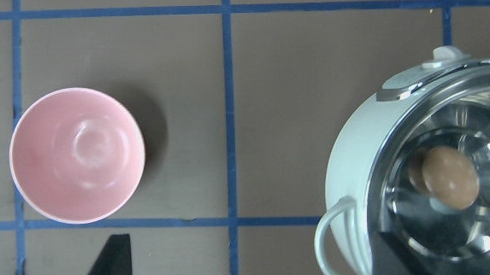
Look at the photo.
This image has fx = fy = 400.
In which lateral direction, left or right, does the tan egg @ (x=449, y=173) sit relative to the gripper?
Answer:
right
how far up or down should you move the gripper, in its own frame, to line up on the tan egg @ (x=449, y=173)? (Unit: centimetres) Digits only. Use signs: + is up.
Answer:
-2.9
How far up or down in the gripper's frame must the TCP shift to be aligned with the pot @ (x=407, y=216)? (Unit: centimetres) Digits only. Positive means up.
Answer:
-7.8
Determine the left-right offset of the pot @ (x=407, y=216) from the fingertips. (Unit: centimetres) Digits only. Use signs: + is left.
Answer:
-17.0
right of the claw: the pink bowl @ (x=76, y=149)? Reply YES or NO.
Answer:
NO
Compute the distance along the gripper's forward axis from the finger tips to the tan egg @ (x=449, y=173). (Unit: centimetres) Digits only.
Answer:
19.3
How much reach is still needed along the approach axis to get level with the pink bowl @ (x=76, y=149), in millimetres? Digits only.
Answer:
278
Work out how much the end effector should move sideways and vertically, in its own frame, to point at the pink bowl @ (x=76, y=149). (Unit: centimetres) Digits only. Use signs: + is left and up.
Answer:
(17.0, -2.7)
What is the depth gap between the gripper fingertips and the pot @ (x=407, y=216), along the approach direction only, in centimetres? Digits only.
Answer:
21.4
